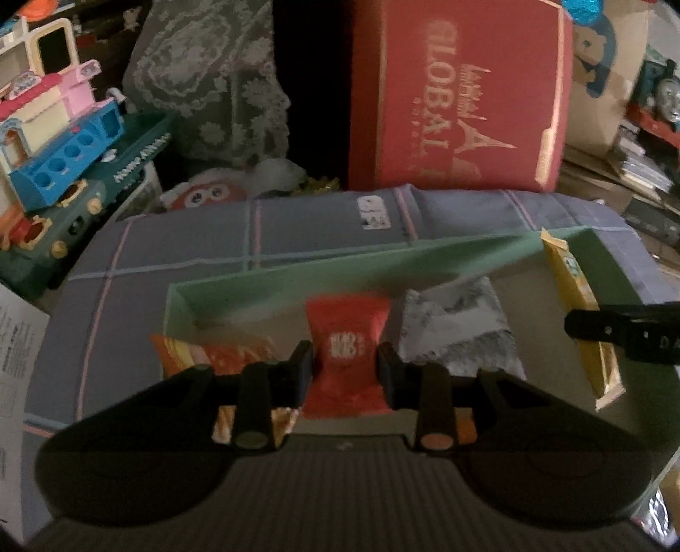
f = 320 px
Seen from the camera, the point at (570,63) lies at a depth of 31 centimetres.
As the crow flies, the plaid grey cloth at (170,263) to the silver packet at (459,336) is 26 centimetres.
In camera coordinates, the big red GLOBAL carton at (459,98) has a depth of 36 centimetres.
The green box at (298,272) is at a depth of 20 centimetres.
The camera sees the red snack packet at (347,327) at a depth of 16 centimetres.
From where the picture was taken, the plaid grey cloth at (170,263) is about 27 centimetres away.
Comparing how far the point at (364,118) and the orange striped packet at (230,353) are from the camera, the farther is the point at (364,118).
